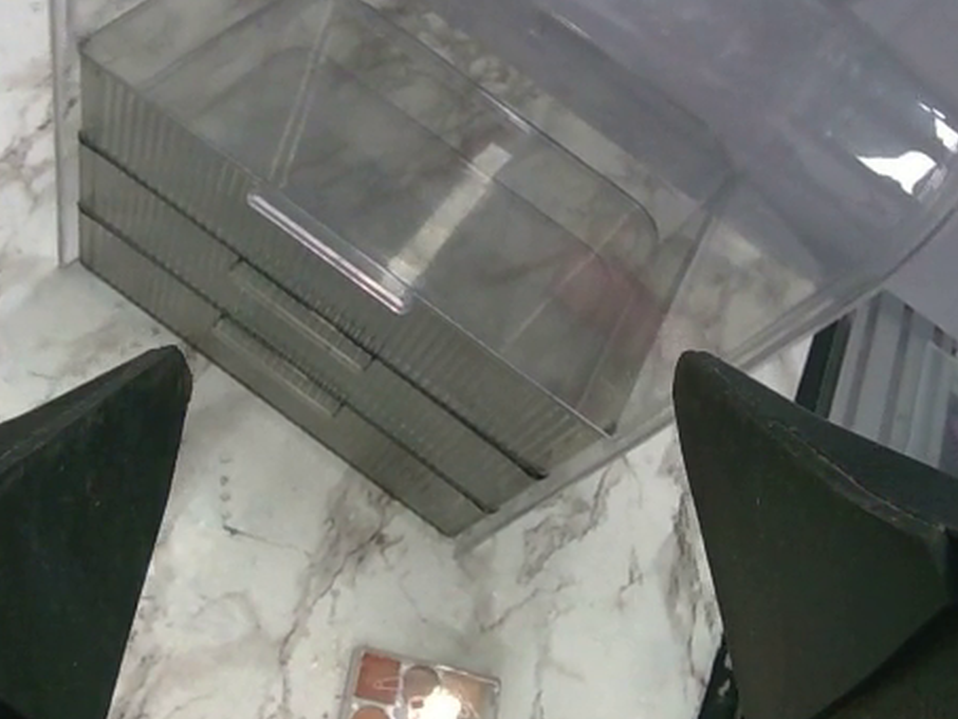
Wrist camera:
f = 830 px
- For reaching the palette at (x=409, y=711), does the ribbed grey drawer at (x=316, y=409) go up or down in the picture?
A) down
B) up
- A) down
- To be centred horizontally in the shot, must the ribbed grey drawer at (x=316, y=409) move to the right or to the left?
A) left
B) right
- B) right
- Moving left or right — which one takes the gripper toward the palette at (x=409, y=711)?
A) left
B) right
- A) left
